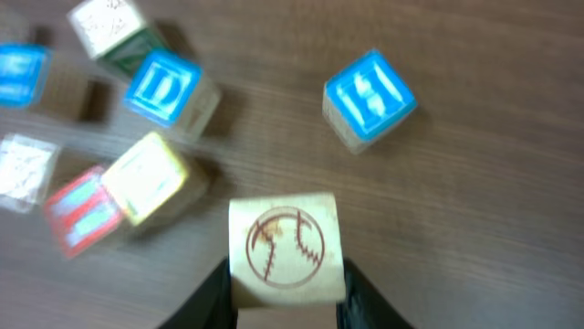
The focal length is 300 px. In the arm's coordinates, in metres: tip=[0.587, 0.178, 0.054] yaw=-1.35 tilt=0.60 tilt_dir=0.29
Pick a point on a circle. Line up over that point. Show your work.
Circle: at (290, 217)
Where the gripper would land: (288, 272)
Error right in the image ≈ 0.001 m
Error up in the image ≈ 0.017 m
Image right, in the arm's axes = (cos(yaw), sin(yaw)) = (cos(-1.35), sin(-1.35)) = (0.219, -0.976)
Image up, in the arm's axes = (-sin(yaw), cos(yaw)) = (0.976, 0.219)
Move = error right × image right + error up × image up = 0.001 × (0.219, -0.976) + 0.017 × (0.976, 0.219) = (0.017, 0.003) m
Target = tip + move = (0.587, 0.178) + (0.017, 0.003) = (0.604, 0.181) m
Distance to move = √(0.017² + 0.003²) = 0.017 m
Already lined up (within 0.02 m)? 0.017 < 0.02, so yes
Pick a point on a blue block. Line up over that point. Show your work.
Blue block: at (165, 81)
Where the gripper would land: (288, 272)
Error right in the image ≈ -0.061 m
Error up in the image ≈ 0.079 m
Image right, in the arm's axes = (cos(yaw), sin(yaw)) = (cos(-1.35), sin(-1.35)) = (0.219, -0.976)
Image up, in the arm's axes = (-sin(yaw), cos(yaw)) = (0.976, 0.219)
Move = error right × image right + error up × image up = -0.061 × (0.219, -0.976) + 0.079 × (0.976, 0.219) = (0.064, 0.077) m
Target = tip + move = (0.587, 0.178) + (0.064, 0.077) = (0.651, 0.255) m
Distance to move = √(0.064² + 0.077²) = 0.100 m
Already lined up (within 0.02 m)? 0.100 ≥ 0.02, so no
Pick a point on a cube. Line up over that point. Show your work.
Cube: at (370, 101)
Where the gripper would land: (288, 272)
Error right in the image ≈ 0.034 m
Error up in the image ≈ 0.068 m
Image right, in the arm's axes = (cos(yaw), sin(yaw)) = (cos(-1.35), sin(-1.35)) = (0.219, -0.976)
Image up, in the arm's axes = (-sin(yaw), cos(yaw)) = (0.976, 0.219)
Move = error right × image right + error up × image up = 0.034 × (0.219, -0.976) + 0.068 × (0.976, 0.219) = (0.074, -0.018) m
Target = tip + move = (0.587, 0.178) + (0.074, -0.018) = (0.661, 0.160) m
Distance to move = √(0.074² + (-0.018)²) = 0.076 m
Already lined up (within 0.02 m)? 0.076 ≥ 0.02, so no
